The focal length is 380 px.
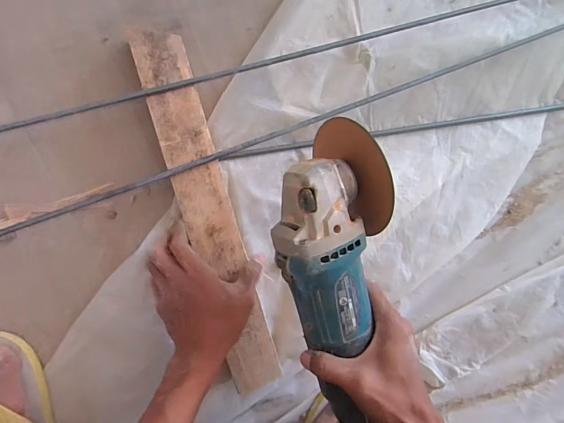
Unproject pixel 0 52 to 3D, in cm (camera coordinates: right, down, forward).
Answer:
(-30.6, -17.3, 41.2)

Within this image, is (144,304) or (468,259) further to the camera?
(468,259)

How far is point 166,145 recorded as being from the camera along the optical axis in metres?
0.406

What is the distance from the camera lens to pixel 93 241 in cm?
43.3

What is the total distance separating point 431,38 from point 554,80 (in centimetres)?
18.7

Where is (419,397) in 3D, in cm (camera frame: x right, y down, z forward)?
(11.0, 14.8, 29.8)

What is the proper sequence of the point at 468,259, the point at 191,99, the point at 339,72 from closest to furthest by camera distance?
1. the point at 191,99
2. the point at 339,72
3. the point at 468,259

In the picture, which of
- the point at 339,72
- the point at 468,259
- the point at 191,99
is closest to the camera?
the point at 191,99

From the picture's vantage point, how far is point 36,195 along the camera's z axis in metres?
0.425

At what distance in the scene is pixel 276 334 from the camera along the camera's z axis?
46.2 cm

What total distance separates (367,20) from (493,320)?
426 mm

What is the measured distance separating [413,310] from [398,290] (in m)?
0.039

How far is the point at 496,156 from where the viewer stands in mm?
485

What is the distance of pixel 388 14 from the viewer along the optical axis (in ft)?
1.544

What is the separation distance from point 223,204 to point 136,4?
0.254 metres

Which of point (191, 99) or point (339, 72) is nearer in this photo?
point (191, 99)

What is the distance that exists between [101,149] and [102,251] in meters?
0.117

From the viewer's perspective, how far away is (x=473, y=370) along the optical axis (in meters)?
0.508

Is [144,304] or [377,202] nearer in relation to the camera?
[377,202]

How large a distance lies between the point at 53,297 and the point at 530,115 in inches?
25.46

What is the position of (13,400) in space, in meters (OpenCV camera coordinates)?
(-0.280, 0.197, 0.396)

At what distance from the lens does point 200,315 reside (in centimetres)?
35.5

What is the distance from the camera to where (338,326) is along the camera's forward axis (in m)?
0.303
